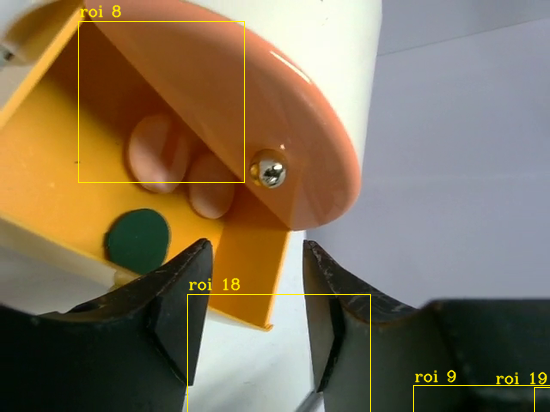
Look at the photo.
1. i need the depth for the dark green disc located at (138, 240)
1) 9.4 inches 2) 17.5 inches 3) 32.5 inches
1
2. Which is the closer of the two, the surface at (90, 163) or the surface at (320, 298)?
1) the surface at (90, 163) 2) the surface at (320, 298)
2
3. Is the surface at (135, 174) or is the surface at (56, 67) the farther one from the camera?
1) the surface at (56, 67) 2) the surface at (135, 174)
2
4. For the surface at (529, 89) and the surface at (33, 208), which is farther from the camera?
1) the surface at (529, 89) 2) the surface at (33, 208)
1
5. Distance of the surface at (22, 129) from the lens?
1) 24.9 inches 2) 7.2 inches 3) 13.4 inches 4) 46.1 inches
2
